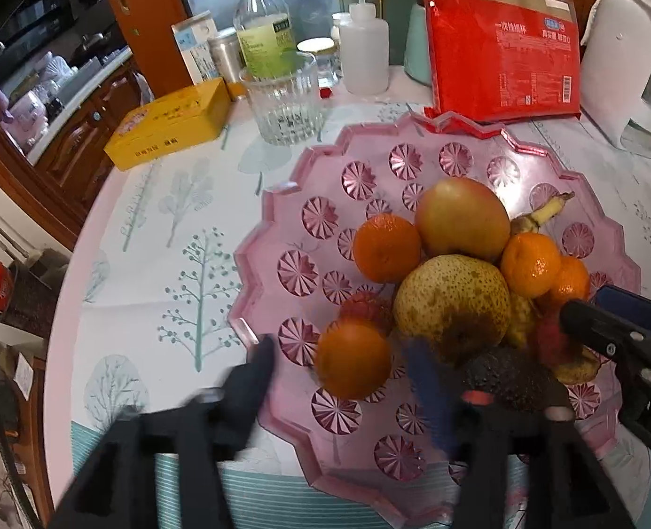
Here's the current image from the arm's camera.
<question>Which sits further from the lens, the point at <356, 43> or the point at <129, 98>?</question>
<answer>the point at <129, 98></answer>
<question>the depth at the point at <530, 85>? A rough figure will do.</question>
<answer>9 inches</answer>
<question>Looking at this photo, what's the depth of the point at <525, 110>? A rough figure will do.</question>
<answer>10 inches</answer>
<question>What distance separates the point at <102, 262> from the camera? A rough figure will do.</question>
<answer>11 inches</answer>
